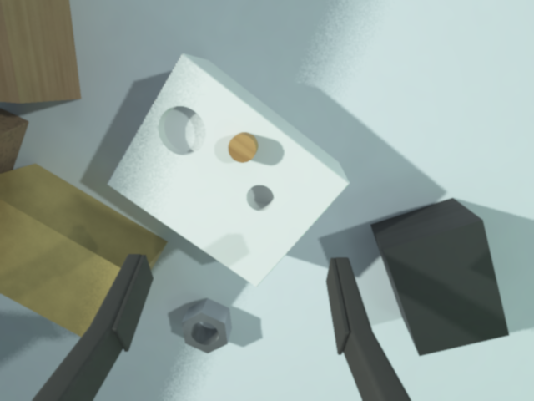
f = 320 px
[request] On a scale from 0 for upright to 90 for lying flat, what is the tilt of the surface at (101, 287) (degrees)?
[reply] about 90°
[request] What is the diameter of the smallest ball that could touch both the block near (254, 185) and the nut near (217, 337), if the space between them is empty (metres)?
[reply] about 0.058m
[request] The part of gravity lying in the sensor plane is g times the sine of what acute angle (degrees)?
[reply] about 20°
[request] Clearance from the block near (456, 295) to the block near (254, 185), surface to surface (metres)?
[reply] about 0.043m
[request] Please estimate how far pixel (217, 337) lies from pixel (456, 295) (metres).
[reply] about 0.162m
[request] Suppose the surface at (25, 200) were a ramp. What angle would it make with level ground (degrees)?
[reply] about 90°
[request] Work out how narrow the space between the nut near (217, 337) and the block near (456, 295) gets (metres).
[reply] about 0.117m
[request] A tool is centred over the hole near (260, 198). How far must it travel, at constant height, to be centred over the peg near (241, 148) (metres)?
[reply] about 0.028m
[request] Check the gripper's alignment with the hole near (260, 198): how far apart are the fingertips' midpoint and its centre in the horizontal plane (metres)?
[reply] about 0.011m
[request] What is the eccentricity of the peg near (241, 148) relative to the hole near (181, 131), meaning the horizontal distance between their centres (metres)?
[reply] about 0.031m
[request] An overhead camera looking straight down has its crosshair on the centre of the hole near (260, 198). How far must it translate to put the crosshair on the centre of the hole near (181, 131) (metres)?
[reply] about 0.050m
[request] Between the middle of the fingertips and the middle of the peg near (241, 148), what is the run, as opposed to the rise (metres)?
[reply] about 0.038m
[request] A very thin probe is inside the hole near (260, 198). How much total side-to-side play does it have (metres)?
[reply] about 0.014m
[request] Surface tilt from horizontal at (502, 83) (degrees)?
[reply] about 0°
